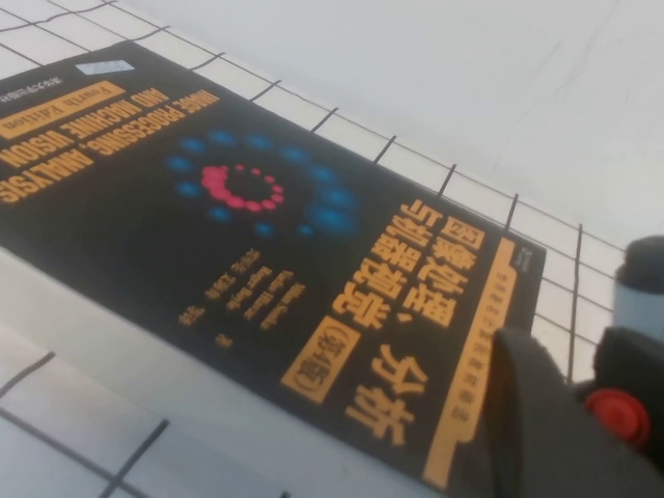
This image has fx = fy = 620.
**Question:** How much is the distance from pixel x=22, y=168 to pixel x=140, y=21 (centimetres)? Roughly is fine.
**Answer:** approximately 27cm

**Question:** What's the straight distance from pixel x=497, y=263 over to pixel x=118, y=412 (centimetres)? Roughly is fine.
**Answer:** approximately 18cm

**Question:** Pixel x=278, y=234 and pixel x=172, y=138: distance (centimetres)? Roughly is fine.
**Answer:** approximately 8cm

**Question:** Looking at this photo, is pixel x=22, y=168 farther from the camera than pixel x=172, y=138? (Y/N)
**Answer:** N

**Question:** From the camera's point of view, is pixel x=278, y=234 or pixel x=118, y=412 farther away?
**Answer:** pixel x=278, y=234

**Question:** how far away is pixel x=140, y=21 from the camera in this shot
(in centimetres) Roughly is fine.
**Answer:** approximately 47cm

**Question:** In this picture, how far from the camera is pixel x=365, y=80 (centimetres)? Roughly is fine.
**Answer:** approximately 45cm

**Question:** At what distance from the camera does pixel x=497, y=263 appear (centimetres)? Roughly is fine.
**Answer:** approximately 30cm

